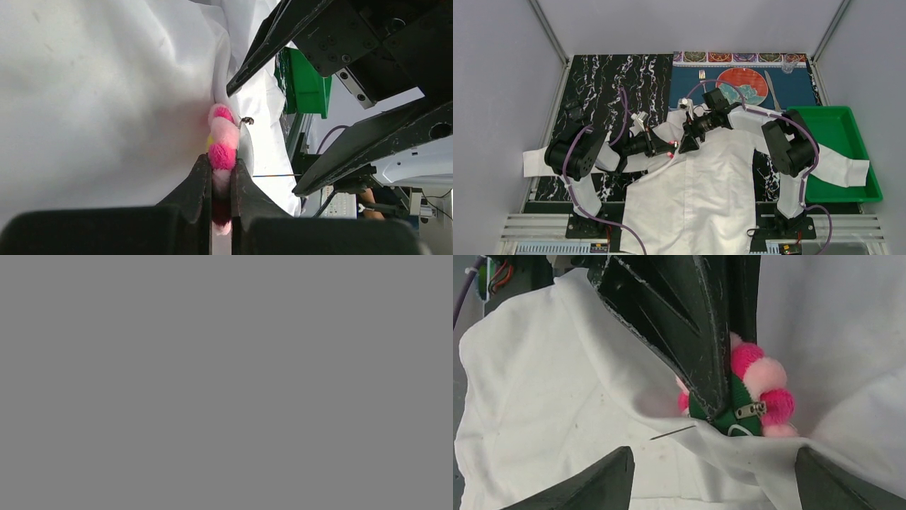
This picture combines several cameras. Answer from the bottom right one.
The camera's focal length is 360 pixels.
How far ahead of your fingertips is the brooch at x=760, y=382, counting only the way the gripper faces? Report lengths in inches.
0.7 inches
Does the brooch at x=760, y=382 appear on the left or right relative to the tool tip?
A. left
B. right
B. right
